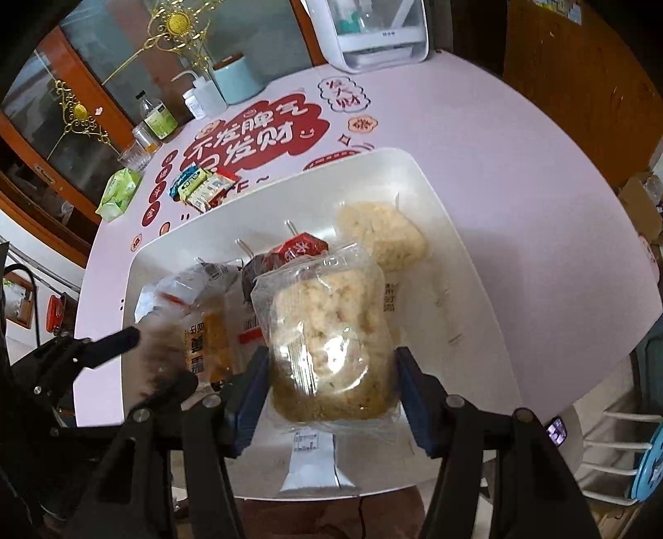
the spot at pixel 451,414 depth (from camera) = 6.8 cm
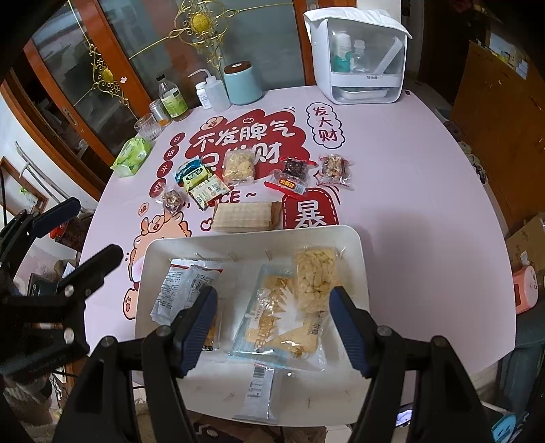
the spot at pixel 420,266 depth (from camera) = 28.3 cm
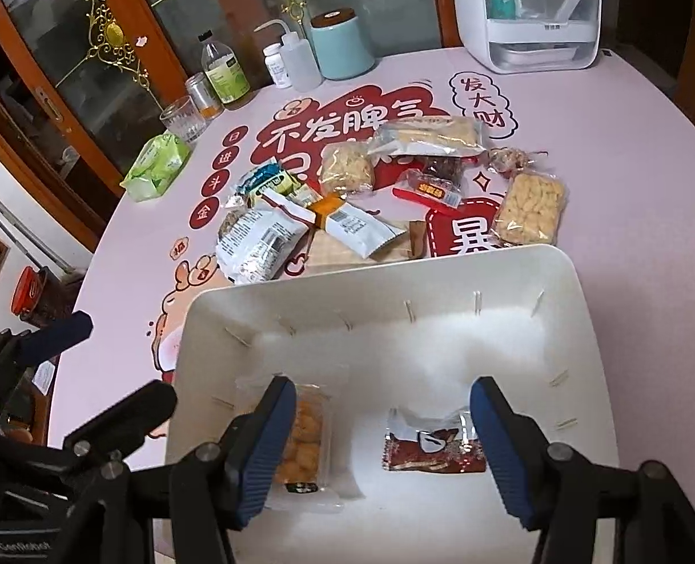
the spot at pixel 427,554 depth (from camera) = 20.5 cm
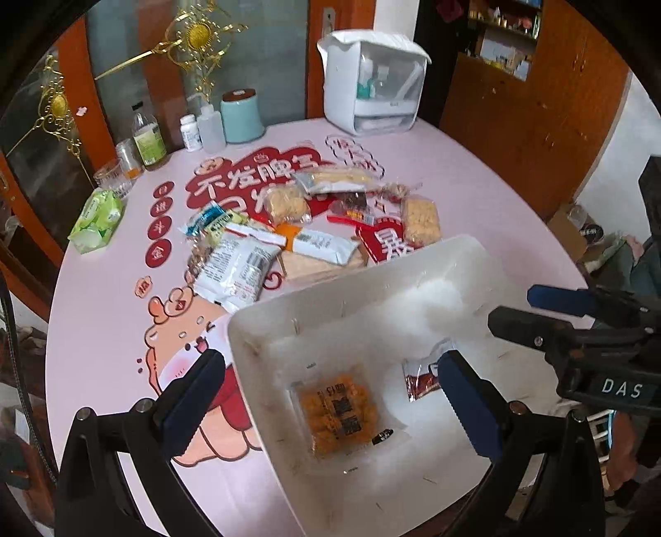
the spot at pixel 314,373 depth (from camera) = 27.4 cm
